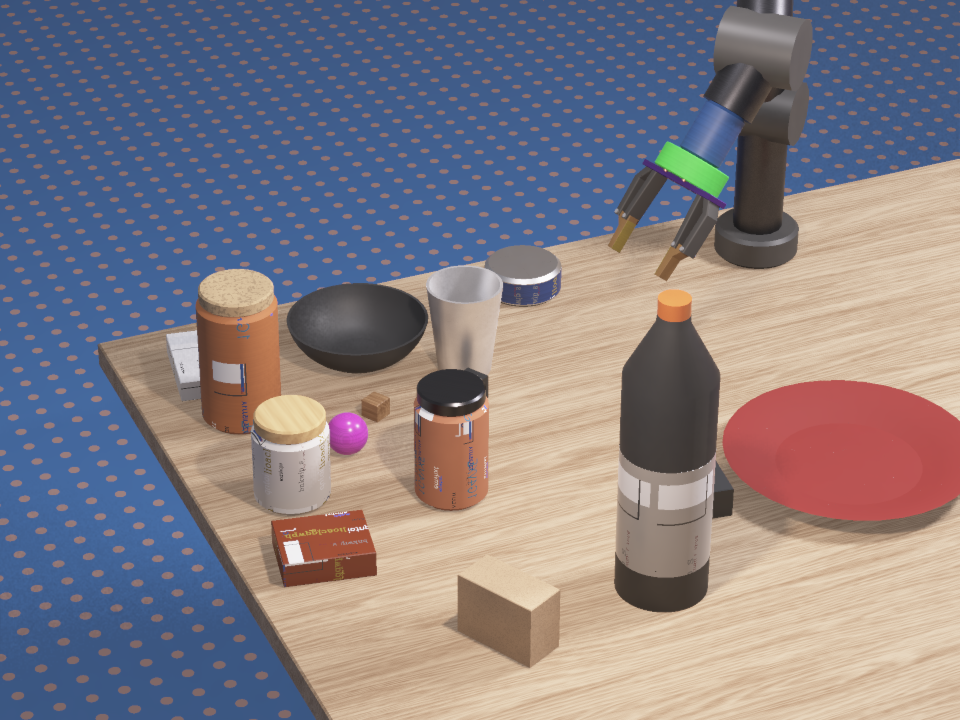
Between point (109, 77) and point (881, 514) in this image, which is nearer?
point (881, 514)

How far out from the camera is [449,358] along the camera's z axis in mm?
2800

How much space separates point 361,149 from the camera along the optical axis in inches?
187.92

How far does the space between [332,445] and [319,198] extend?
6.481ft

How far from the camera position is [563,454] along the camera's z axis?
2697mm

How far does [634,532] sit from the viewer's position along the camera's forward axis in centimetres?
243.9

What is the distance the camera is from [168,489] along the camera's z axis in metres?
3.856

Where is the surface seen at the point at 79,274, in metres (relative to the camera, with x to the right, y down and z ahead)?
(-0.657, -0.140, 4.387)

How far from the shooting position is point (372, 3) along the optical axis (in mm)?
5315

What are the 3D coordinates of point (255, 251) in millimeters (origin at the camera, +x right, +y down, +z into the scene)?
(-374, -181, 4455)

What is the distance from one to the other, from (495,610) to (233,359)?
0.439 m

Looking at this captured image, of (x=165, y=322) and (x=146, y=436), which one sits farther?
(x=165, y=322)

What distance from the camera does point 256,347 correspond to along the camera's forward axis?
2.672 meters

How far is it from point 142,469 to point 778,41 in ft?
5.217

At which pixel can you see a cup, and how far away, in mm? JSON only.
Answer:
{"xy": [464, 316], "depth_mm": 2761}

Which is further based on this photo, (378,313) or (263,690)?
(263,690)

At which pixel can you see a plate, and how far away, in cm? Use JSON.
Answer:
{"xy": [846, 450], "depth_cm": 269.8}

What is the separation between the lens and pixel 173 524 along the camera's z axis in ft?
12.406

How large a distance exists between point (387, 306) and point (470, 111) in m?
2.054
